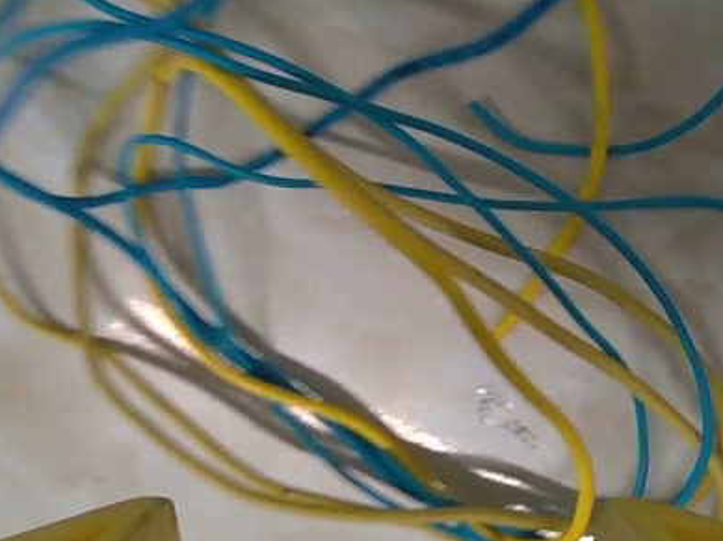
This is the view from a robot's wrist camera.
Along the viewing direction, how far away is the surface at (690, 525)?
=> 8.0 cm
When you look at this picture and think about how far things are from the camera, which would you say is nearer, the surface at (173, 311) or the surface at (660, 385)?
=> the surface at (660, 385)
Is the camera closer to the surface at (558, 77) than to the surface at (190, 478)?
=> yes
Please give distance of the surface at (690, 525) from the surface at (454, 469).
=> 8.4 cm
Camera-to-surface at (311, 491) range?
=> 17.3 cm
